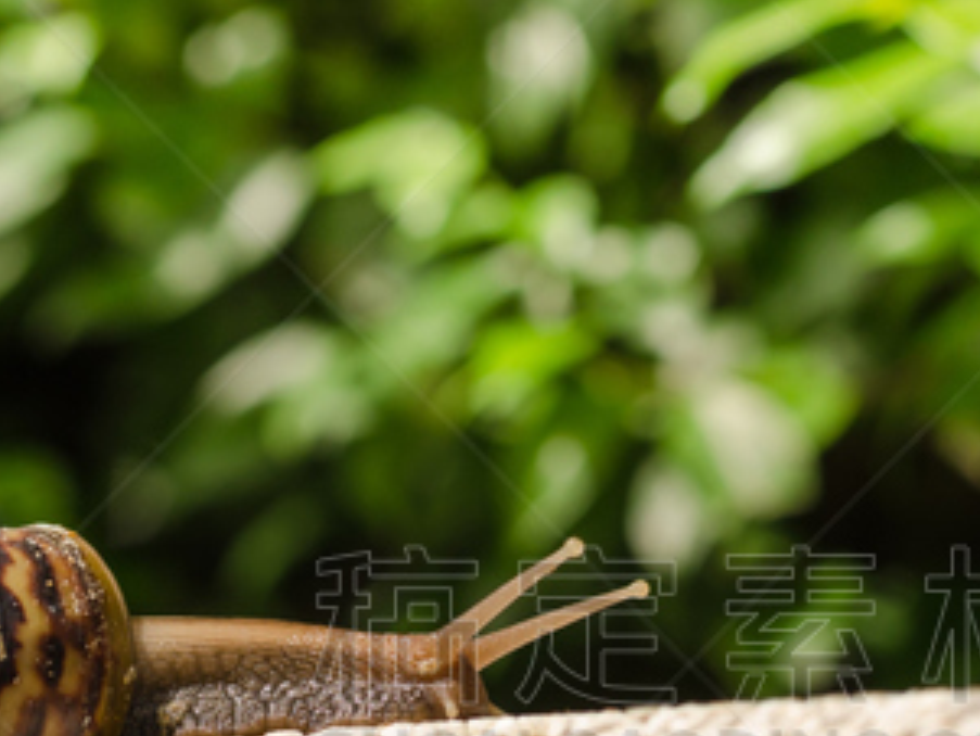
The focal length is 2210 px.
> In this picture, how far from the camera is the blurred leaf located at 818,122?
Estimated at 33.9 centimetres.
